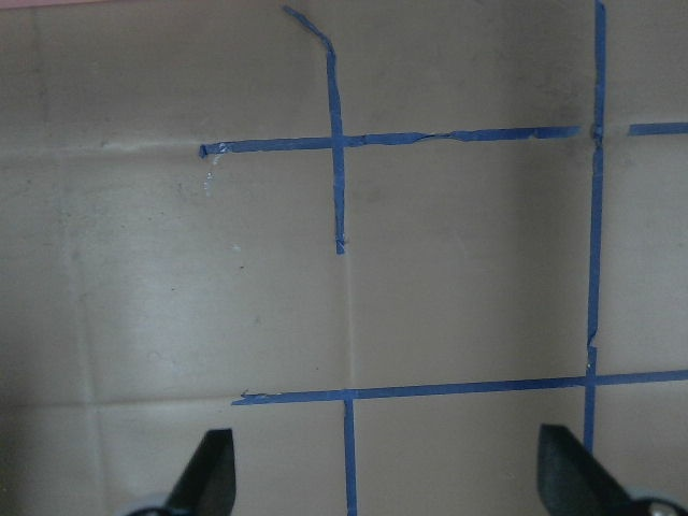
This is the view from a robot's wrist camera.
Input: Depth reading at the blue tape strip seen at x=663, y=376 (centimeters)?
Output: 49.5 centimeters.
